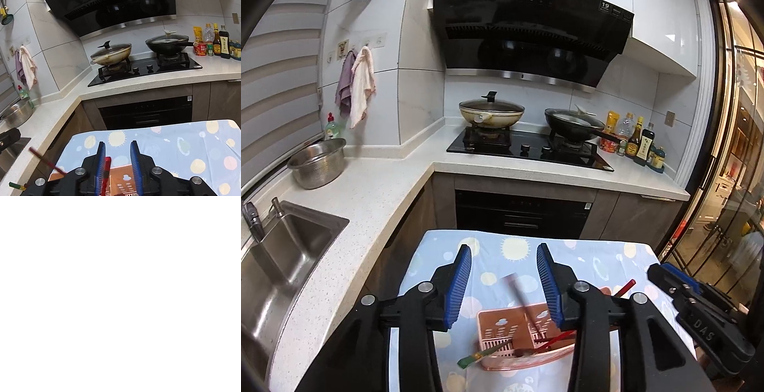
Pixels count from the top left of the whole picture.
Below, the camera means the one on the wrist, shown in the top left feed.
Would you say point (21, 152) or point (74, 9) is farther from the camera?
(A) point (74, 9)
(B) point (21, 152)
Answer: (A)
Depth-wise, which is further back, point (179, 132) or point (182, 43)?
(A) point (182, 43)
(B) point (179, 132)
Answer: (A)
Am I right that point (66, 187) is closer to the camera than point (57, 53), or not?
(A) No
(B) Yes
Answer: (B)
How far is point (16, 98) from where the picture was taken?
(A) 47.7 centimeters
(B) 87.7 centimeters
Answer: (B)
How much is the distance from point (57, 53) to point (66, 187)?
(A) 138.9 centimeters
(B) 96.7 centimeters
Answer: (B)
